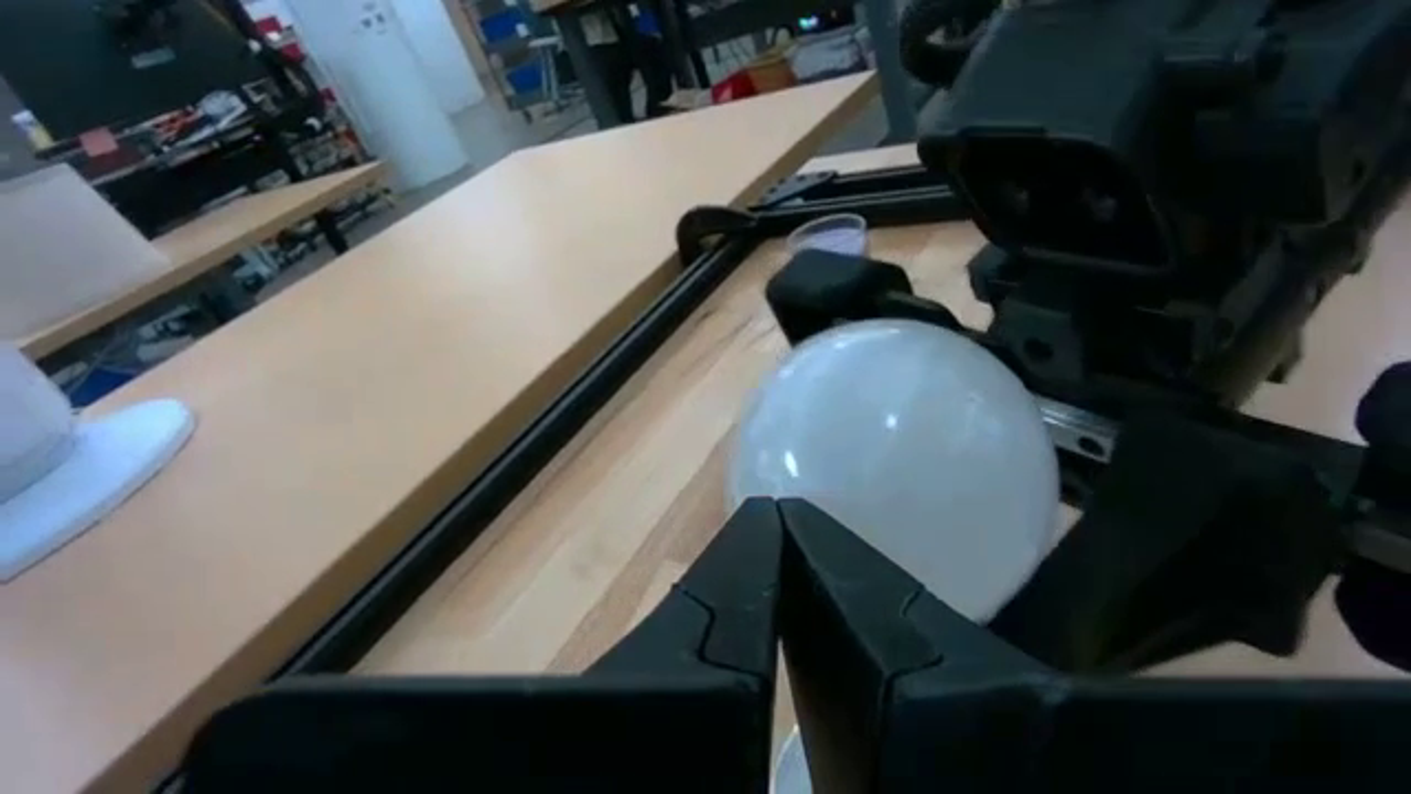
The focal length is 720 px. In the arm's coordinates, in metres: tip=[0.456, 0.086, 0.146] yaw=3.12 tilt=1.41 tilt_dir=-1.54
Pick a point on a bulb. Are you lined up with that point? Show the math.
Bulb: pixel (894, 431)
Going straight down, the gripper lands: below the image
Offset right in the image ≈ 0.022 m
Offset up in the image ≈ 0.020 m
Image right, in the arm's axes = (cos(yaw), sin(yaw)) = (cos(3.12), sin(3.12)) = (-1.000, 0.022)
Image up, in the arm's axes = (-sin(yaw), cos(yaw)) = (-0.022, -1.000)
Move = offset right × image right + offset up × image up = 0.022 × (-1.000, 0.022) + 0.020 × (-0.022, -1.000) = (-0.022, -0.020) m
New position = tip + move = (0.456, 0.086) + (-0.022, -0.020) = (0.434, 0.066) m
Length of the move = √((-0.022)² + (-0.020)²) = 0.030 m
Lined up (within 0.02 m)? 0.030 ≥ 0.02, so no
